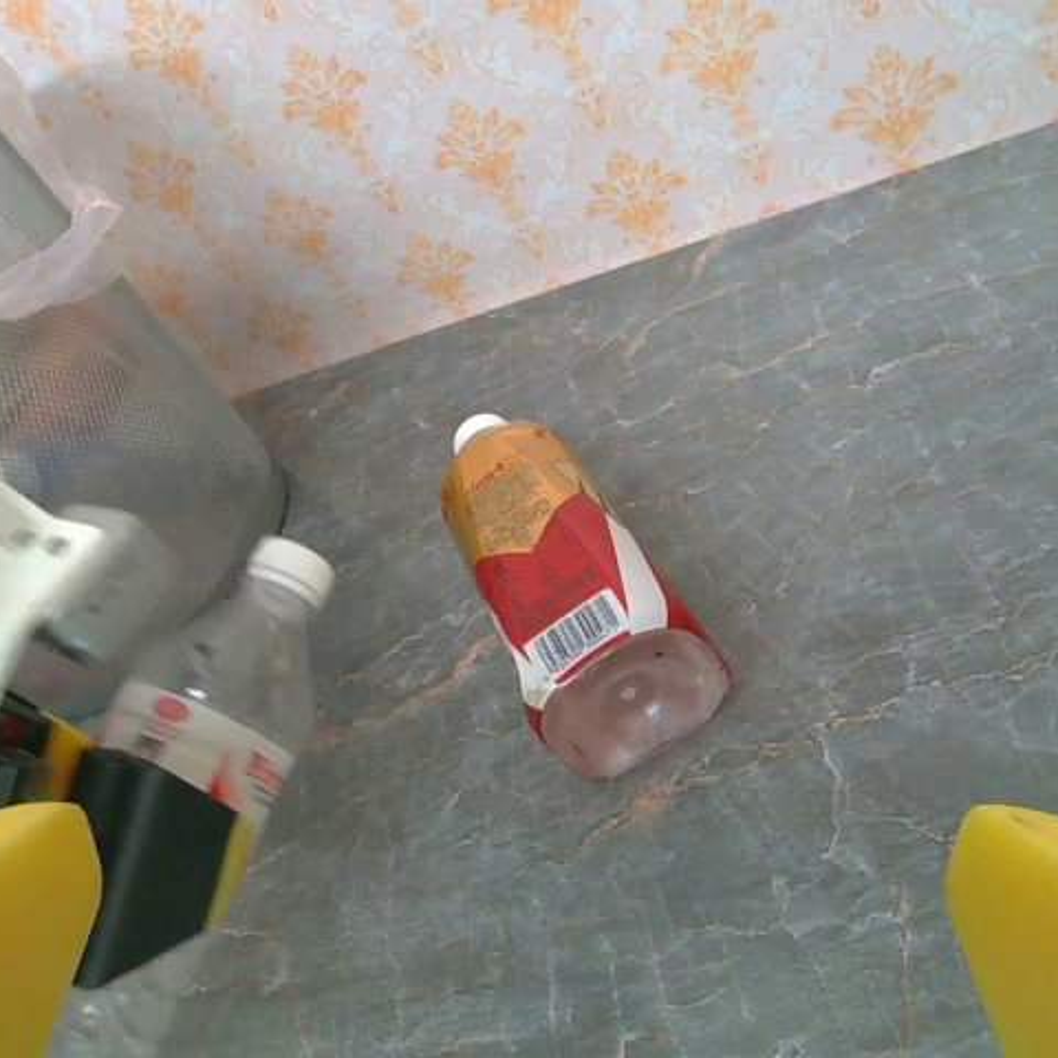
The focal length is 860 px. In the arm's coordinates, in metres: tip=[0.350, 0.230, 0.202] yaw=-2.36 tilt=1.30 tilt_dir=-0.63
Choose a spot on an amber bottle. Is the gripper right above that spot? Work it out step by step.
Amber bottle: at (567, 596)
Where the gripper would land: below the image
Offset right in the image: about -0.047 m
Offset up in the image: about 0.144 m
Image right, in the arm's axes = (cos(yaw), sin(yaw)) = (cos(-2.36), sin(-2.36)) = (-0.710, -0.704)
Image up, in the arm's axes = (-sin(yaw), cos(yaw)) = (0.704, -0.710)
Move = offset right * image right + offset up * image up = -0.047 * (-0.710, -0.704) + 0.144 * (0.704, -0.710) = (0.135, -0.069) m
Target = tip + move = (0.350, 0.230) + (0.135, -0.069) = (0.485, 0.161) m
Distance to move = sqrt(0.135^2 + (-0.069)^2) = 0.152 m
Lined up (within 0.02 m)? 0.152 >= 0.02, so no
